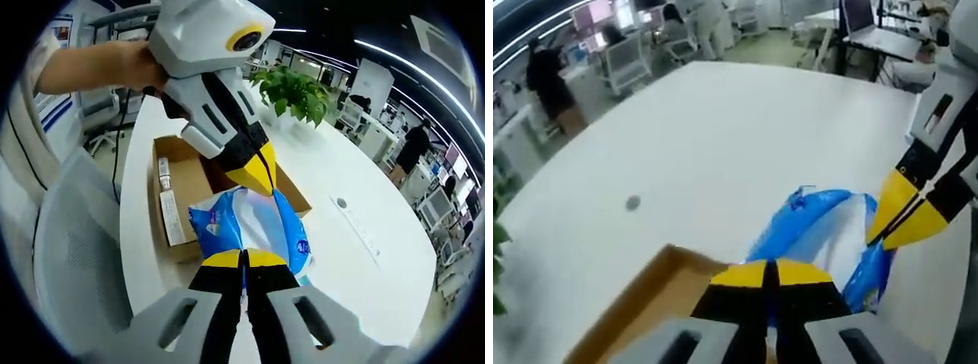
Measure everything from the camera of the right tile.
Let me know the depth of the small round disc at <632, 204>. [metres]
approximately 0.449 m

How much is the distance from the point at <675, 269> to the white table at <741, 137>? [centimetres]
approximately 32.6 cm

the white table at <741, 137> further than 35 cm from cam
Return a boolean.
true

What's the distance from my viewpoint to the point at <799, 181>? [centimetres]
approximately 40.0 cm

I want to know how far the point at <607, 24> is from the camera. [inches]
approximately 71.2 in

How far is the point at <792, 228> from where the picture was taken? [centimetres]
approximately 14.6 cm

